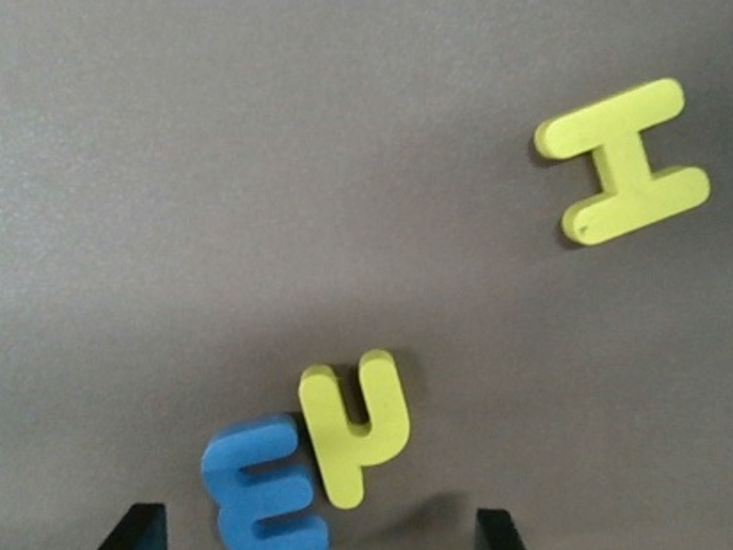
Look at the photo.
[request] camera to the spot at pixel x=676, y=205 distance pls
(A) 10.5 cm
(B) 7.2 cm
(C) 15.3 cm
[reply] (C) 15.3 cm
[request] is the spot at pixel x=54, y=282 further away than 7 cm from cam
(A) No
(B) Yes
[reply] (B) Yes
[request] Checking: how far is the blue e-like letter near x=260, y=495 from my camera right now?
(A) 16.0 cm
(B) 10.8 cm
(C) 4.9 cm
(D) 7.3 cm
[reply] (A) 16.0 cm
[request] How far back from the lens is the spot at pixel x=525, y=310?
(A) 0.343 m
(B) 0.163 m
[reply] (B) 0.163 m
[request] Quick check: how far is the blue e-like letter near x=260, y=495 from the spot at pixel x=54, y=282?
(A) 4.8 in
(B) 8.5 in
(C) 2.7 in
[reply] (C) 2.7 in
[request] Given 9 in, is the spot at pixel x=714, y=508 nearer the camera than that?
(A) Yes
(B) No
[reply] (A) Yes
